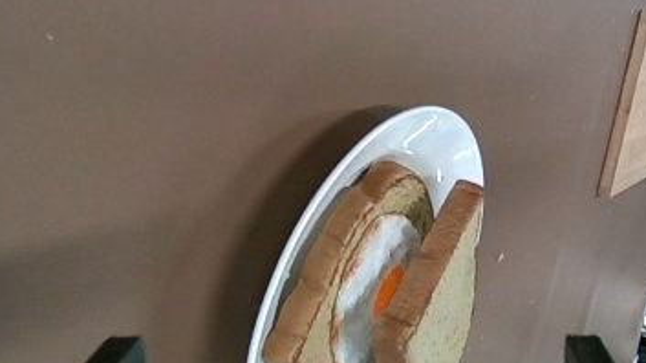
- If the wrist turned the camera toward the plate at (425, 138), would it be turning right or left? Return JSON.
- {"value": "right"}
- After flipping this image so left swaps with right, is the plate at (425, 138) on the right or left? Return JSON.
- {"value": "left"}
